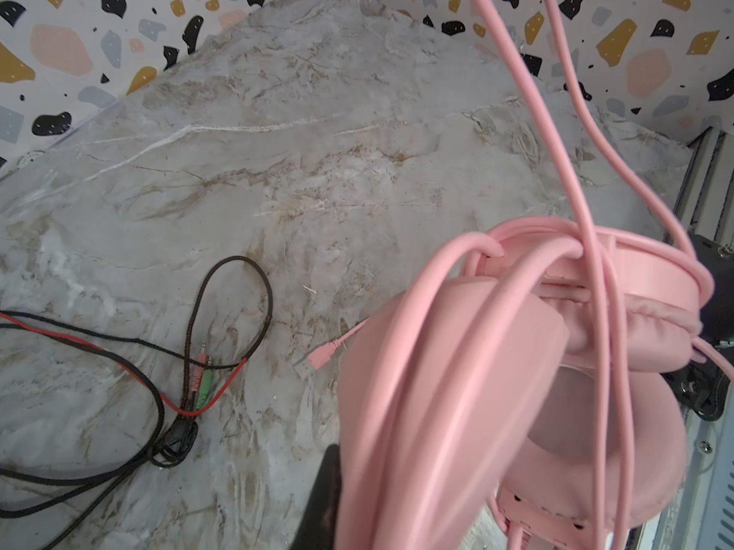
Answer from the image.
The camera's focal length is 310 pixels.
1. How far is the point at (327, 21) located from the point at (349, 94) in centimeters?
17.8 centimetres
2. Is the point at (327, 21) farther from the camera than the point at (276, 413), or is it the other way around?
the point at (327, 21)
3. What's the as-the-crow-flies distance from the point at (212, 447) to the point at (164, 329) in centimeters?
12.4 centimetres
4. I'd like the distance from the camera to the point at (349, 94). In centimeters, please.
47.7 centimetres
5. Looking at this photo, would you say the point at (212, 447) is nearer to the camera than the point at (164, 329)? Write 1 for yes and 0 for no.
1
6. If I'm looking through this camera, how far away is the point at (111, 329) in centimeters?
31.0 centimetres
7. Quick check: how far is the point at (276, 413) from the point at (267, 356) in centimeters?
5.3 centimetres
8. depth of the point at (267, 356)
In centimeters, please.
30.8 centimetres
